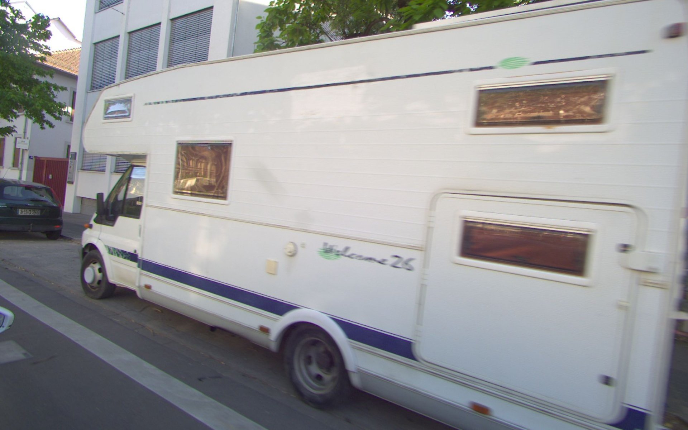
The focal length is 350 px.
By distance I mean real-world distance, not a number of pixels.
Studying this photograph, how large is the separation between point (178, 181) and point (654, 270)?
3.96 metres

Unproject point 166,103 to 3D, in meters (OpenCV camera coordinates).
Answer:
(-1.94, -1.26, 3.84)

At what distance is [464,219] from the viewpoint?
7.19ft

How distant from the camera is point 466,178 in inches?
89.1

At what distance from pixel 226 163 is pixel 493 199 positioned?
243 cm

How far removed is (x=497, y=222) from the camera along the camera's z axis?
6.91 ft

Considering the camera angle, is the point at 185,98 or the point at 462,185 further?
the point at 185,98

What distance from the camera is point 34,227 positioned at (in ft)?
28.6

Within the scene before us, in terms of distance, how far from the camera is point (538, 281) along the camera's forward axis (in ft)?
6.64

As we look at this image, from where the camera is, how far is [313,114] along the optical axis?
2.86 metres

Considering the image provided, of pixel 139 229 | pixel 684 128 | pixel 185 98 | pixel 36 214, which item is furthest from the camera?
pixel 36 214

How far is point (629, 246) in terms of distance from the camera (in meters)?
1.82

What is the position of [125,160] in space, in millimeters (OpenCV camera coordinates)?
(-2859, -797, 4587)

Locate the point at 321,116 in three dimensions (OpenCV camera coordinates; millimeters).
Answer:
(-189, -835, 2829)

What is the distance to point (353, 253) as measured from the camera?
264cm

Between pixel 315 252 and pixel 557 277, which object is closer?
pixel 557 277

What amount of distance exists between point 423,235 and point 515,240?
56 centimetres

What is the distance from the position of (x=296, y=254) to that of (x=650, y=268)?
2230 millimetres

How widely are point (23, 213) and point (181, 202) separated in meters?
7.44

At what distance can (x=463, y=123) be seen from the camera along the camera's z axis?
2261 mm

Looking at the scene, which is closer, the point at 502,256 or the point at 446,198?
the point at 502,256

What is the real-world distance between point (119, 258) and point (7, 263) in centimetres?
394

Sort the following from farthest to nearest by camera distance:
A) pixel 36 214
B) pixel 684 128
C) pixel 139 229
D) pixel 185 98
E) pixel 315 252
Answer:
1. pixel 36 214
2. pixel 139 229
3. pixel 185 98
4. pixel 315 252
5. pixel 684 128
